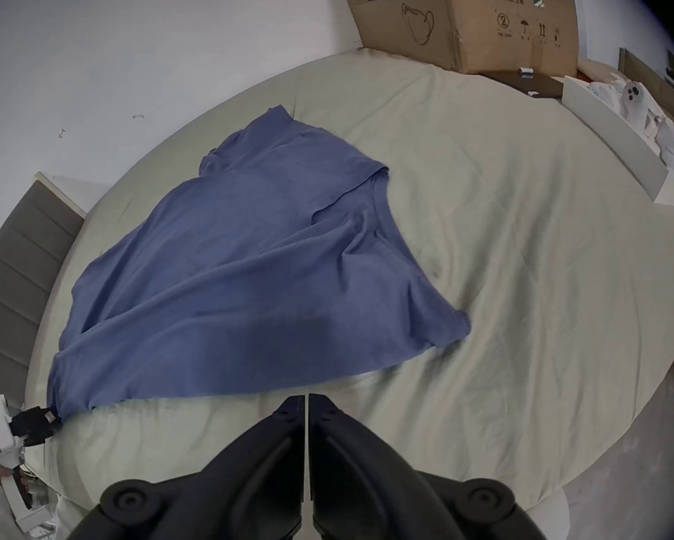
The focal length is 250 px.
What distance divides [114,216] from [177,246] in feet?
1.591

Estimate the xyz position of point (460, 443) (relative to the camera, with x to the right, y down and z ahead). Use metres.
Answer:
(0.082, 0.104, 0.121)

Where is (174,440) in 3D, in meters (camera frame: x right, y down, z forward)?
(-0.147, 0.156, 0.161)

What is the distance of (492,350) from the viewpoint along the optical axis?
0.479 feet

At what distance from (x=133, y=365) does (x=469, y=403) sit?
1.071 ft

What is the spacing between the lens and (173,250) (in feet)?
0.936

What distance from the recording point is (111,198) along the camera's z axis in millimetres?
666

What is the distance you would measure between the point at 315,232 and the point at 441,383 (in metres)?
0.159

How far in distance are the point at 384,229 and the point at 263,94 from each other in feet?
2.201

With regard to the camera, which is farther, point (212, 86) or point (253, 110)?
point (212, 86)

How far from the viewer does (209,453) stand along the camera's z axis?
150 millimetres

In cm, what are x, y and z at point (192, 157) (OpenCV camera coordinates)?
(-32.5, -27.1, 48.4)

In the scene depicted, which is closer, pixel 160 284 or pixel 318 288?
pixel 318 288

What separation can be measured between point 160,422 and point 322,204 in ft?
0.913

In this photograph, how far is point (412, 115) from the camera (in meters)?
0.322

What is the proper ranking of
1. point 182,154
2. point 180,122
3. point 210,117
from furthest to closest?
point 180,122, point 210,117, point 182,154

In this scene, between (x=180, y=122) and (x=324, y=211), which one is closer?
(x=324, y=211)

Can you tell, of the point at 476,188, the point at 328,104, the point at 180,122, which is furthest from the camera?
the point at 180,122

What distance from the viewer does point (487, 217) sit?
0.202 metres

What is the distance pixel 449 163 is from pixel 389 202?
93 millimetres

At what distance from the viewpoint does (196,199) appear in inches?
13.27

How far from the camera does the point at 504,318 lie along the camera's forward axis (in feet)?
0.508

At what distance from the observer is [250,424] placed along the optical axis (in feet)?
0.522
